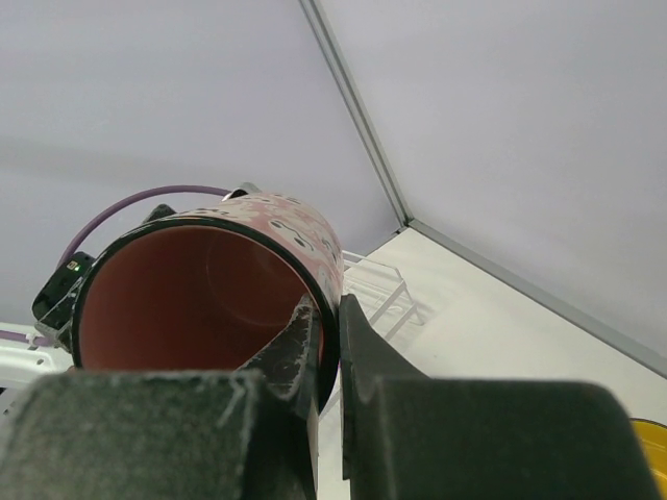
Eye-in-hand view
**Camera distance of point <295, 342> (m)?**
0.096 m.

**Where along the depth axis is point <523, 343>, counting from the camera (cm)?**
59.1 cm.

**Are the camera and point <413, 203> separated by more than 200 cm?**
No.

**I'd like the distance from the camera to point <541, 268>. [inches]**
24.8 in.

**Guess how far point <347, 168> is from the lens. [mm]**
934 mm.

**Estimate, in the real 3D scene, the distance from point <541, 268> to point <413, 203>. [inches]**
15.0 in.

